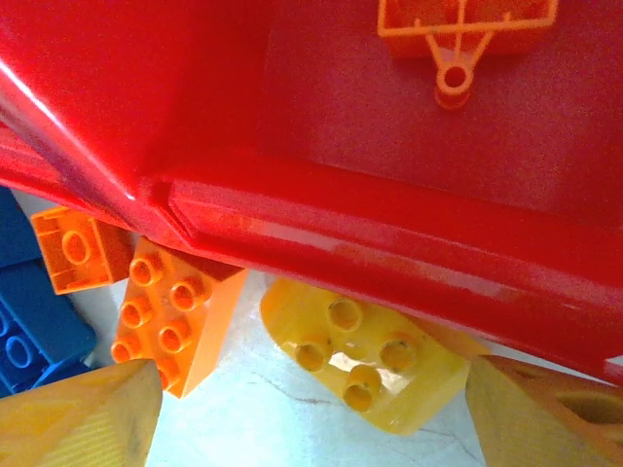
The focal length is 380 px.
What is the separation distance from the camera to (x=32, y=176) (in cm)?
10.7

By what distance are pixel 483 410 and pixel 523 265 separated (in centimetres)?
4.4

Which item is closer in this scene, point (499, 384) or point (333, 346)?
point (499, 384)

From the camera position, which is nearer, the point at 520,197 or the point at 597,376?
the point at 597,376

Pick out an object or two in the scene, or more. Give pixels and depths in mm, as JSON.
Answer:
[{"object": "three-bin red plastic tray", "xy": [321, 224], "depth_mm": 71}, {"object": "rounded yellow plastic brick", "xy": [365, 365], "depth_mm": 100}]

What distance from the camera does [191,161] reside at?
87 mm

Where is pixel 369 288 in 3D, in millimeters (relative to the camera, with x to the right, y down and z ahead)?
(13, 11, 77)

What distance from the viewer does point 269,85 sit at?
111 millimetres

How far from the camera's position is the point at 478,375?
0.291 ft

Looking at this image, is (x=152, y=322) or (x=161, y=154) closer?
(x=161, y=154)

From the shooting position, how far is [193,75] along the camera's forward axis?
0.083 meters

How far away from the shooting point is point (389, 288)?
7.6 centimetres

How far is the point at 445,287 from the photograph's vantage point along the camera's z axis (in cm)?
6.9

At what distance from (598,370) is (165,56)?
0.329ft

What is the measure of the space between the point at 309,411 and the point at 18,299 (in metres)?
0.119

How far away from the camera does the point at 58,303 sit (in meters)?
0.156

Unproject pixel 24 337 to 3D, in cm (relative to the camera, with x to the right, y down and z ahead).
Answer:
(-11.0, 4.0, 14.8)

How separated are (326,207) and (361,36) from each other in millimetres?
57
